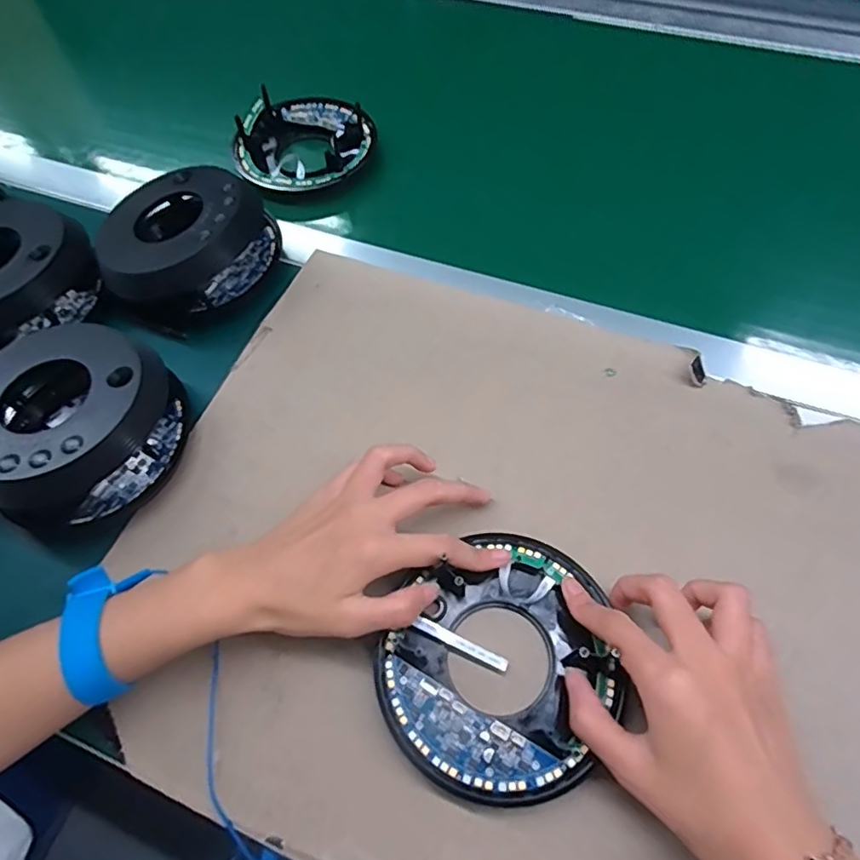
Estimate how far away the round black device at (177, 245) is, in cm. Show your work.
Opposite edges: (104, 285), (264, 205)
Actual size ≈ 13.9 cm
Size in the image = √((264 − 104)² + (285 − 205)²) = 179 px
Focal length ≈ 560 px
Distance from the camera = focal length × actual size / size in the image = 560 × 13.9 / 179 = 43.5 cm
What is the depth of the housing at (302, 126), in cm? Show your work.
Opposite edges: (233, 139), (377, 139)
Actual size ≈ 13.2 cm
Size in the image = 377 − 233 = 144 px
Distance from the camera = focal length × actual size / size in the image = 560 × 13.2 / 144 = 51.3 cm
